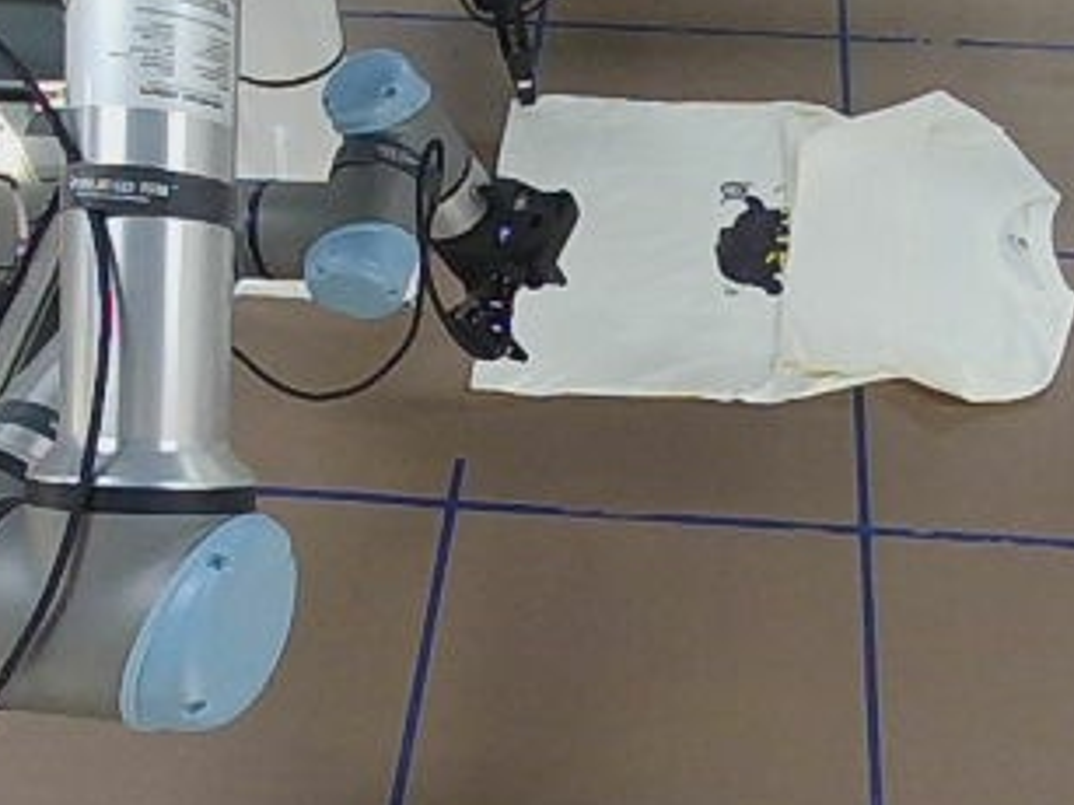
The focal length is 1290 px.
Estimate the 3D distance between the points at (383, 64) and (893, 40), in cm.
96.5
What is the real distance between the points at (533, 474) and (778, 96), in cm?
67.7
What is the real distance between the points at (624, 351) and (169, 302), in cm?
75.7
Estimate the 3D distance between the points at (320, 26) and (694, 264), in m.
0.461
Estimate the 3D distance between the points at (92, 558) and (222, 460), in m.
0.083
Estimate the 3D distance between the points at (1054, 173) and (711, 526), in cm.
68.4
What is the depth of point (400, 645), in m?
1.163
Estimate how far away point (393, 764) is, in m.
1.094
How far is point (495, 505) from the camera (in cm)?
125.6
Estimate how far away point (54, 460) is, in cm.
65.1
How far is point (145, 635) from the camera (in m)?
0.632
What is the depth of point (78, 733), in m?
1.109
